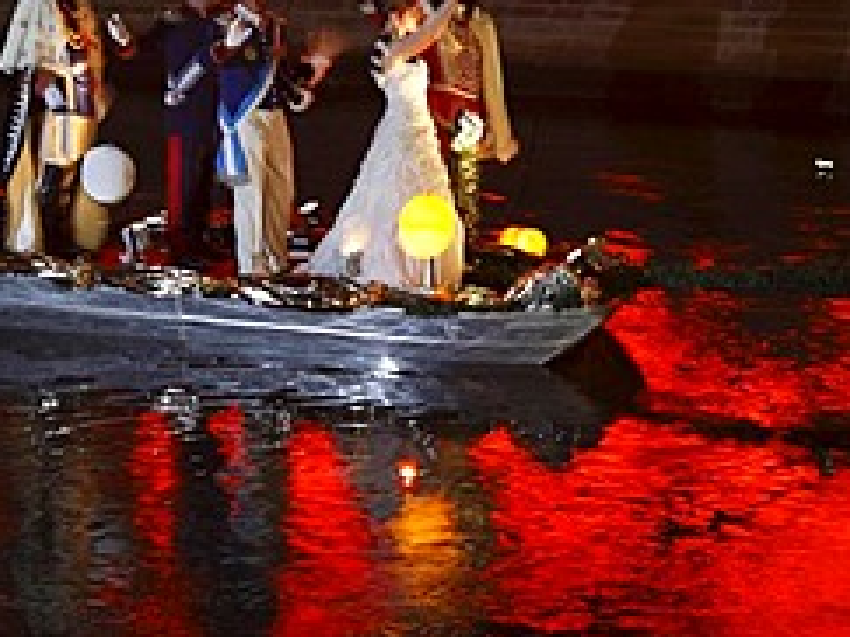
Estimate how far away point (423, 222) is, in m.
11.289
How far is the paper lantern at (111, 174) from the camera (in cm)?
1217.2
